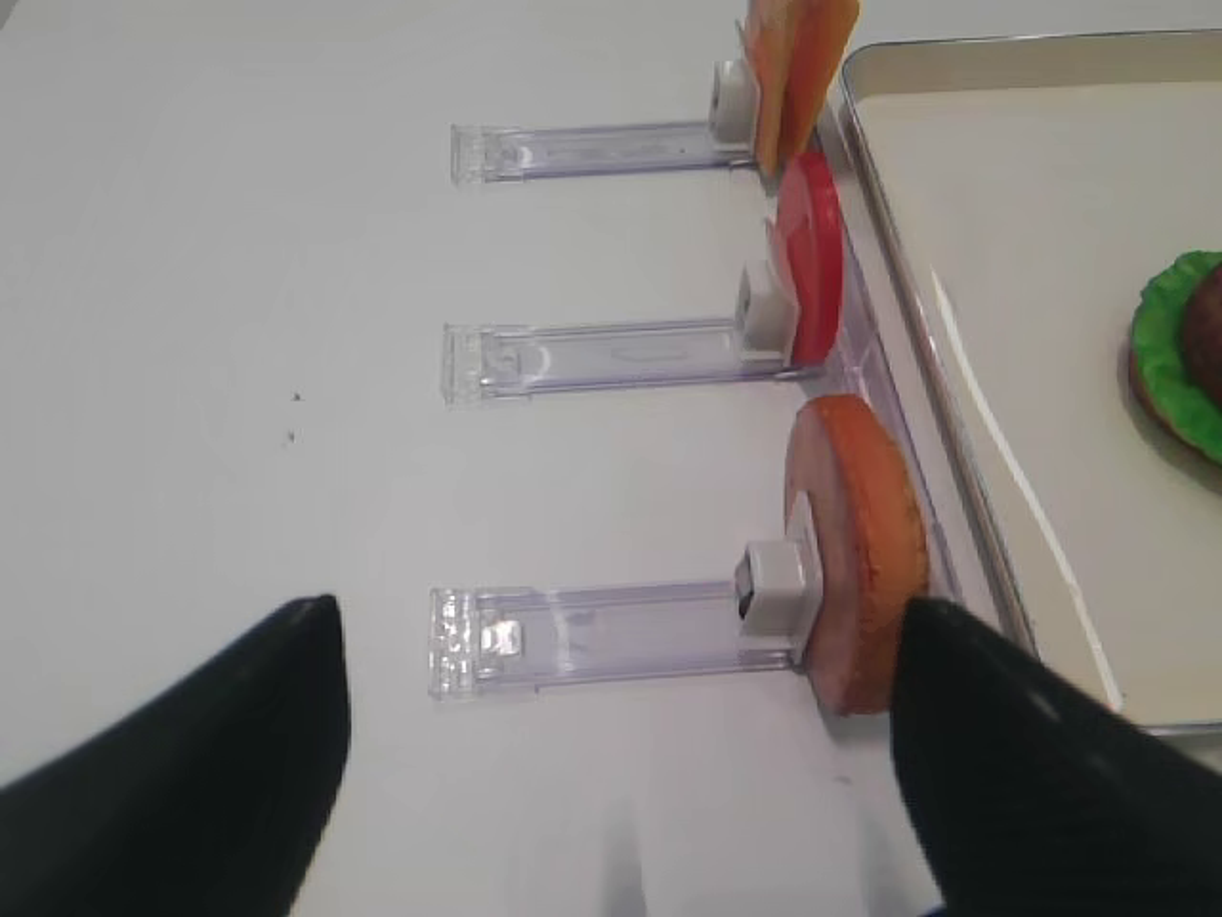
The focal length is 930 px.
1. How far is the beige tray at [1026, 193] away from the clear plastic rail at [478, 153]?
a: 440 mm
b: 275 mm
b
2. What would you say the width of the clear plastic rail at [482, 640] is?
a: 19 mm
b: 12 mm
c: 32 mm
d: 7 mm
c
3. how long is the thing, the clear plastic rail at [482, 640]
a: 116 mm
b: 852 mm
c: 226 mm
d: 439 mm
a
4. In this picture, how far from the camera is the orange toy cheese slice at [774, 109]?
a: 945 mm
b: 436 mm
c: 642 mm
b
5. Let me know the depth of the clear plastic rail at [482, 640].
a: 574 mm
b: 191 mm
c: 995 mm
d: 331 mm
d
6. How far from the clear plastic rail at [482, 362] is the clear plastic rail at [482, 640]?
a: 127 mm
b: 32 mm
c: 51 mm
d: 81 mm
a
